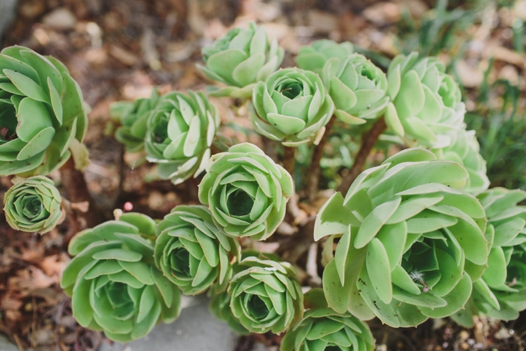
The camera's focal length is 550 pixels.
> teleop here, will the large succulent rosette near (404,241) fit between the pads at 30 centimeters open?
yes
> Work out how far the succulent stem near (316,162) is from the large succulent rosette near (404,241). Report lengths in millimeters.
186
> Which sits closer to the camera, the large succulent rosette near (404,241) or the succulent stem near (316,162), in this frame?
large succulent rosette
